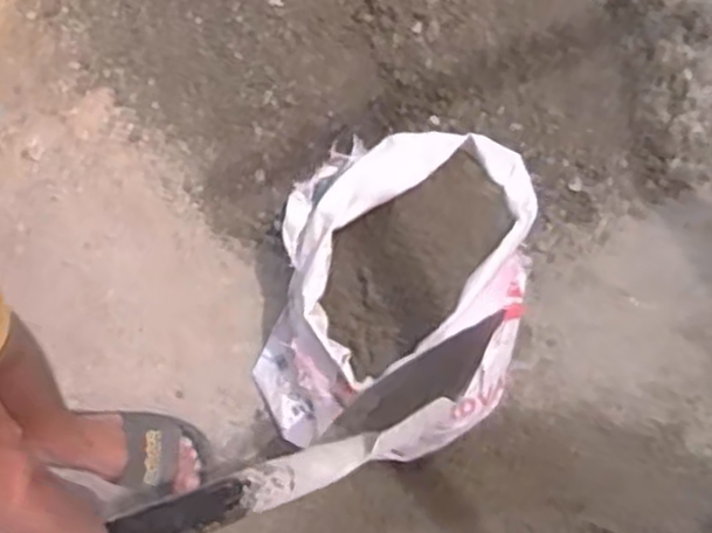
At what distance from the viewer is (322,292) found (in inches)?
39.24

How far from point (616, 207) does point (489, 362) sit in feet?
1.458

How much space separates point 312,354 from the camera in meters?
1.026

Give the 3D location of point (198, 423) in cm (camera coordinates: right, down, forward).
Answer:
(-21.6, 21.5, 113.5)

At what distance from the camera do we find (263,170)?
1.308 m

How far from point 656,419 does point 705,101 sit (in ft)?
1.825

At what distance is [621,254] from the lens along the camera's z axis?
4.310ft

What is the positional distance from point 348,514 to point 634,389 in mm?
454

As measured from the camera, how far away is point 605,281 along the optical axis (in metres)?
1.302

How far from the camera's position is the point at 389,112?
1295 millimetres

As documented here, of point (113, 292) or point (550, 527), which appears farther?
point (113, 292)

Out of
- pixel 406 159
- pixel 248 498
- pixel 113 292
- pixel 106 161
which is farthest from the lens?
pixel 106 161

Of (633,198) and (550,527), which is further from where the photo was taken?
(633,198)

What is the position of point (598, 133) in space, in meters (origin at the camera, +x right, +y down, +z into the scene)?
(0.377, -0.207, 1.349)

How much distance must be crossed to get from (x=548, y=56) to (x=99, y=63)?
74.4cm

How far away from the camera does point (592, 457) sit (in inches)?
46.32

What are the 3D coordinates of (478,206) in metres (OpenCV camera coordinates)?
(0.153, -0.076, 1.071)

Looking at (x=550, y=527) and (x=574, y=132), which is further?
(x=574, y=132)

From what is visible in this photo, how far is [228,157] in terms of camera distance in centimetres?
131.4

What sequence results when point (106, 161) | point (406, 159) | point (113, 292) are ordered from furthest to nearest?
point (106, 161) → point (113, 292) → point (406, 159)

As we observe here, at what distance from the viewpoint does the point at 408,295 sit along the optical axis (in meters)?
1.024

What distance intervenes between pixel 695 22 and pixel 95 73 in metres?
1.025

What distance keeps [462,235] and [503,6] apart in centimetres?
44.4
